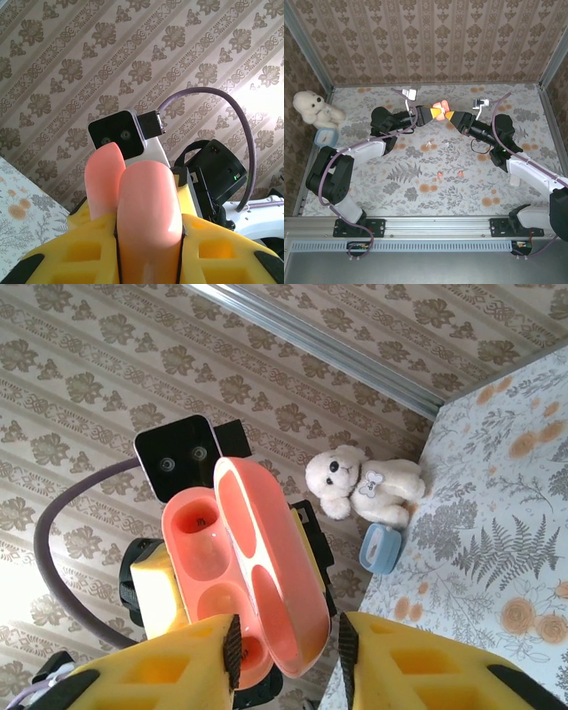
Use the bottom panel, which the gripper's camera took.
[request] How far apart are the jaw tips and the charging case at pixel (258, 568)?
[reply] 1.9cm
